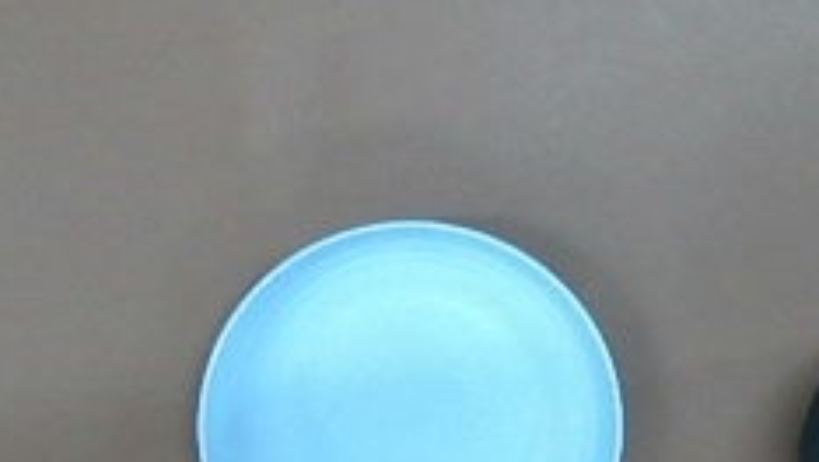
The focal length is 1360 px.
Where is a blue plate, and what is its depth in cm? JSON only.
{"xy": [414, 428], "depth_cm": 65.5}
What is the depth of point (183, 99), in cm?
64.1
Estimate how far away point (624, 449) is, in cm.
66.4
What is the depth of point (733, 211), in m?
0.653
